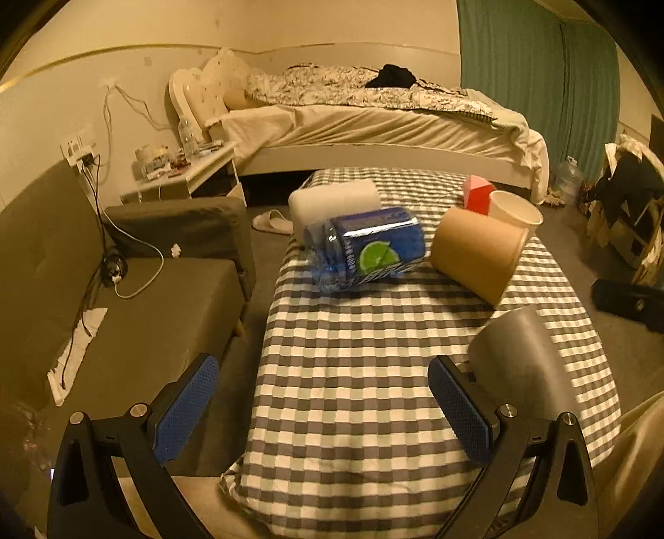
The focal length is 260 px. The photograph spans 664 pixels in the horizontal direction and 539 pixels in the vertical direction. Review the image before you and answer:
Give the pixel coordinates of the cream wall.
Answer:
(124, 54)

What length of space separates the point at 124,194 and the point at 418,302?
3.782 feet

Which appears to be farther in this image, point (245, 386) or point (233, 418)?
point (245, 386)

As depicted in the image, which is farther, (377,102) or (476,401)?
(377,102)

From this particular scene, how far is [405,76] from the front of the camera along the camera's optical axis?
1.297 meters

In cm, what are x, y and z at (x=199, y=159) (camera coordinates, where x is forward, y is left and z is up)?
(87.4, 50.6, 51.1)

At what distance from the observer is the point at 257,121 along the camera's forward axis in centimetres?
108.3

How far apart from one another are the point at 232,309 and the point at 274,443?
0.566m

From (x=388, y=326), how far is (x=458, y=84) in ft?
9.642

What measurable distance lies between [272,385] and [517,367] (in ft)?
0.590

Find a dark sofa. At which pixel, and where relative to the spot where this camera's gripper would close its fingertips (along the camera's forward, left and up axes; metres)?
(124, 290), offset (0.451, 0.579, 0.015)

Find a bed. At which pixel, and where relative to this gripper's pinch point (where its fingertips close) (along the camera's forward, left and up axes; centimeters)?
[373, 120], offset (89.8, -24.3, 81.5)

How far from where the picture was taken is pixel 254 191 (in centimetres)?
154.8

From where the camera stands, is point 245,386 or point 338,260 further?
point 245,386

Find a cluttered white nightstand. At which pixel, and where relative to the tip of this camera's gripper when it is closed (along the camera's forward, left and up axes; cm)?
(194,170), offset (66.0, 47.1, 45.3)

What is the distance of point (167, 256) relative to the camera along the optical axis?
676 millimetres

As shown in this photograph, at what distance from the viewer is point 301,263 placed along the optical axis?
0.961 ft

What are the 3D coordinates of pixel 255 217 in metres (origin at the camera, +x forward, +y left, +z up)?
(1.339, 0.373, 0.364)

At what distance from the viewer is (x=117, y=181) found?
2.482ft

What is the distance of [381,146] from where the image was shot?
1085mm

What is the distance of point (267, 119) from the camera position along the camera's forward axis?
1.077m
